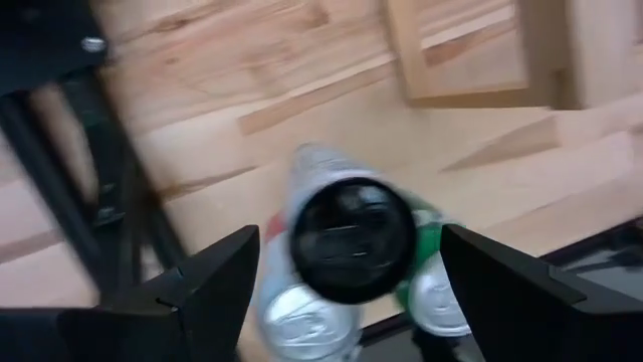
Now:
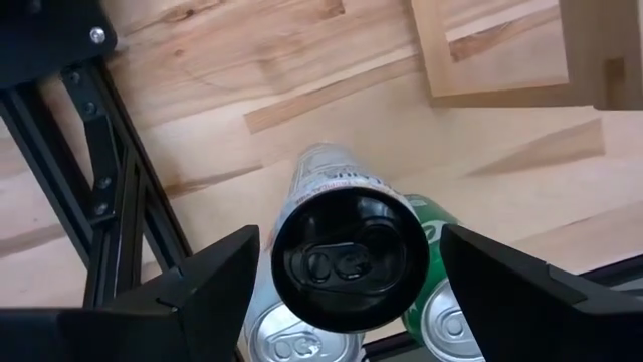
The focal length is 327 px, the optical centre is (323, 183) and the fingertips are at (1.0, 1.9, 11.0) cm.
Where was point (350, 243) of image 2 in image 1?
[354, 226]
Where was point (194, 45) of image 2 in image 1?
[187, 53]
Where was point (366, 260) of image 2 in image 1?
[368, 240]
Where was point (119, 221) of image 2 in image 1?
[121, 223]
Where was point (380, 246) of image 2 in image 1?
[380, 228]
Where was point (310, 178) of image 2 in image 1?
[315, 172]
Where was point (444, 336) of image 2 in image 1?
[430, 309]
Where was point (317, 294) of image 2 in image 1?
[327, 270]
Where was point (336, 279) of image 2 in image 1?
[342, 257]
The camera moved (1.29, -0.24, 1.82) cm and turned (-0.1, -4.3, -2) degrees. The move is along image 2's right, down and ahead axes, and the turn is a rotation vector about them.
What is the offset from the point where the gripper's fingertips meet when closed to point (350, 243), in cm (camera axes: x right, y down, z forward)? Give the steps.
Same point in image 1: (354, 226)
Lens distortion: small
With the camera's turn undone = (354, 226) rotated by (0.1, 4.3, 2) degrees = (377, 227)
Disparity in x = 377 − 350 = 27 px
Pixels from centre = 377 − 323 = 54 px
Depth = (focal length × move right − pixels from centre × move ahead) ÷ disparity = (327 × 1.29 − 54 × 1.82) ÷ 27 = (421.83 − 98.28) ÷ 27 = 323.55 ÷ 27 = 12.0 cm
Right of the camera = (x − centre x) × depth ÷ focal length = (350 − 323) × 12.0 ÷ 327 = 1.0 cm
Down from the camera = (y − centre y) × depth ÷ focal length = (243 − 183) × 12.0 ÷ 327 = 2.2 cm
From the fingertips = (right, down, depth) − fingertips = (1.0, 2.2, 12.0) − (1.0, 1.9, 11.0) = (0.0, 0.3, 1.0) cm
Between the fingers? maybe
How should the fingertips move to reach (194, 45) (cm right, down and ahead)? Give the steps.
Same point in image 1: (187, 53)
Lens distortion: small
With the camera's turn undone = (187, 53) rotated by (0.1, 4.3, 2) degrees = (219, 52)
Disparity in x = 219 − 194 = 25 px
Pixels from centre = 219 − 323 = -104 px
Depth = (focal length × move right − pixels from centre × move ahead) ÷ disparity = (327 × 1.29 − (-104) × 1.82) ÷ 25 = (421.83 − (-189.28)) ÷ 25 = 611.11 ÷ 25 = 24.4 cm
Right of the camera = (x − centre x) × depth ÷ focal length = (194 − 323) × 24.4 ÷ 327 = -9.6 cm
Down from the camera = (y − centre y) × depth ÷ focal length = (45 − 183) × 24.4 ÷ 327 = -10.3 cm
From the fingertips = (right, down, depth) − fingertips = (-9.6, -10.3, 24.4) − (1.0, 1.9, 11.0) = (-10.6, -12.2, 13.4) cm
Between the fingers? no
